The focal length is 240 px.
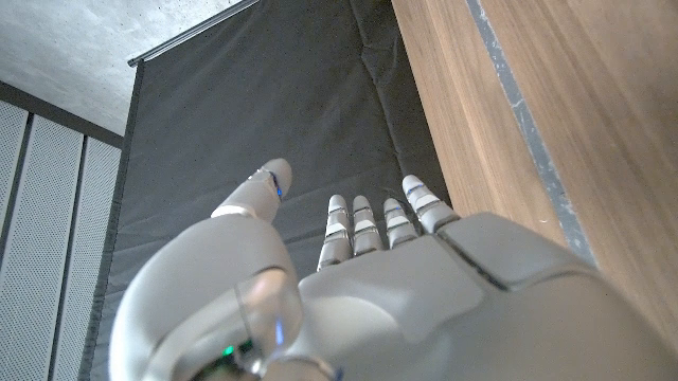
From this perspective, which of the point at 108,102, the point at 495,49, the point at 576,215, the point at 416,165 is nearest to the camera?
the point at 576,215

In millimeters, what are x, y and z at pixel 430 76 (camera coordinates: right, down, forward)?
(175, -200, 426)

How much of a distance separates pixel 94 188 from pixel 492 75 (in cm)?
165.1

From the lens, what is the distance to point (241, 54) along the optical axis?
28.56 inches

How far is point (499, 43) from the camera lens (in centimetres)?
22.1

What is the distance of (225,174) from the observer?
23.31 inches

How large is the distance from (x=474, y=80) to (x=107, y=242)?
870 mm

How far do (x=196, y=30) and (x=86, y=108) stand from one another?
32.41 inches

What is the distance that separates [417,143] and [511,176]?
0.256m

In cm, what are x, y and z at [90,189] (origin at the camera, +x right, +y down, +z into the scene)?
(-120.0, -3.1, 116.3)

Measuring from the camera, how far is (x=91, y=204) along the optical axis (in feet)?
3.773

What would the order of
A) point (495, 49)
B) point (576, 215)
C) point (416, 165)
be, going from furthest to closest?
point (416, 165) → point (495, 49) → point (576, 215)

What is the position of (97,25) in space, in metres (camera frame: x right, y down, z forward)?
(-0.861, -0.575, 0.862)

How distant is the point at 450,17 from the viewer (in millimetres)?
305

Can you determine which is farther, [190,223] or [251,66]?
[251,66]

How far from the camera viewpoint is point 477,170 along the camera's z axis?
0.324m

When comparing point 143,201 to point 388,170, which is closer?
point 388,170

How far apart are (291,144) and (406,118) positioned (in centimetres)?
26.7

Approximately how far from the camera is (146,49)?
37.14 inches

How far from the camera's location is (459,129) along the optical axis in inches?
13.95

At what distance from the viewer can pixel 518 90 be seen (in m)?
0.209

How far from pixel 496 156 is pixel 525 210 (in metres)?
0.065

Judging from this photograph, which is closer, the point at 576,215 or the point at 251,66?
the point at 576,215
